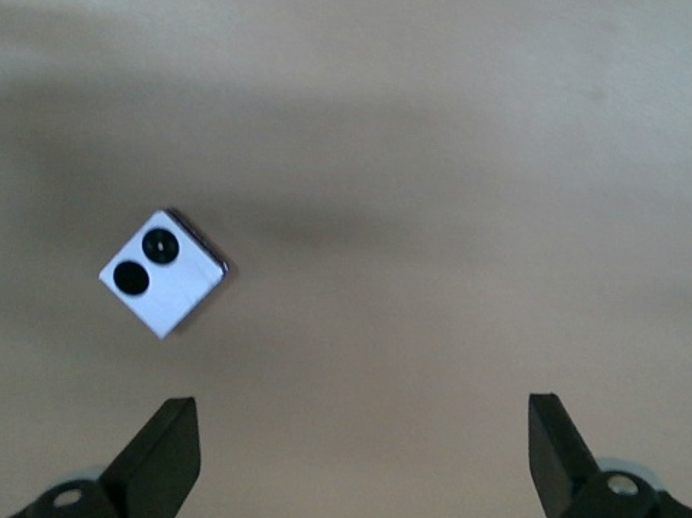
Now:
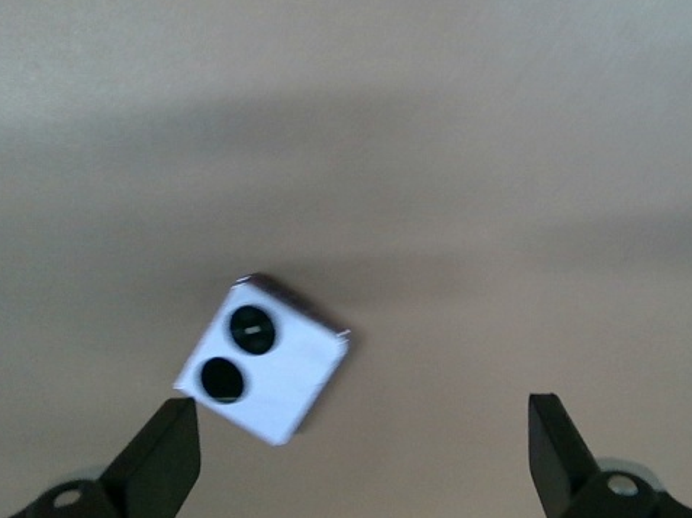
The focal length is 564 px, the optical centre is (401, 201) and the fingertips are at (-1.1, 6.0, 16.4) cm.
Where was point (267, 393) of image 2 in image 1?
[160, 296]
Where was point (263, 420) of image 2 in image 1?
[154, 315]
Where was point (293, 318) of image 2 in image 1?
[192, 245]
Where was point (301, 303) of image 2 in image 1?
[197, 236]
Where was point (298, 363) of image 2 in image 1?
[187, 278]
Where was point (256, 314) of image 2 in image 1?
[165, 235]
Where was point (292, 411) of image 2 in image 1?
[176, 313]
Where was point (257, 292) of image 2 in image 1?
[170, 220]
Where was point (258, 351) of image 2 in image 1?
[161, 263]
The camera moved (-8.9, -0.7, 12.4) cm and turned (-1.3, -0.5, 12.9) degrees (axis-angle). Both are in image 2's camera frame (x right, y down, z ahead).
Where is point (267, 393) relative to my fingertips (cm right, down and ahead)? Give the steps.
Match in image 1: (160, 296)
Lens distortion: small
With the camera's turn undone = (160, 296) rotated by (1.3, 0.5, -12.9) degrees = (192, 333)
Shift in x = 192 - 267 = -75 px
Pixels from centre = 192 - 401 = -209 px
Depth = (focal length * move right - pixels from centre * move ahead) / shift = (564 * (-8.9) - (-209) * 12.4) / (-75) = (-5019.6 - (-2591.6)) / (-75) = -2428 / (-75) = 32.4 cm
Right of the camera ~ -7.7 cm
Down from the camera ~ 11.2 cm
Offset = (right, down, depth) - fingertips = (-7.7, 11.2, 32.4) - (-1.1, 6.0, 16.4) = (-6.6, 5.2, 16.0) cm
Would closing now pinch that exact spot? no
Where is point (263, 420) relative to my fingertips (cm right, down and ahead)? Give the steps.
Match in image 1: (154, 315)
Lens distortion: small
With the camera's turn undone = (154, 315) rotated by (1.3, 0.5, -12.9) degrees = (191, 353)
Shift in x = 191 - 263 = -72 px
Pixels from centre = 191 - 401 = -210 px
Depth = (focal length * move right - pixels from centre * move ahead) / shift = (564 * (-8.9) - (-210) * 12.4) / (-72) = (-5019.6 - (-2604)) / (-72) = -2415.6 / (-72) = 33.5 cm
Right of the camera ~ -8.3 cm
Down from the camera ~ 13.2 cm
Offset = (right, down, depth) - fingertips = (-8.3, 13.2, 33.5) - (-1.1, 6.0, 16.4) = (-7.2, 7.2, 17.1) cm
Would closing now pinch that exact spot? no
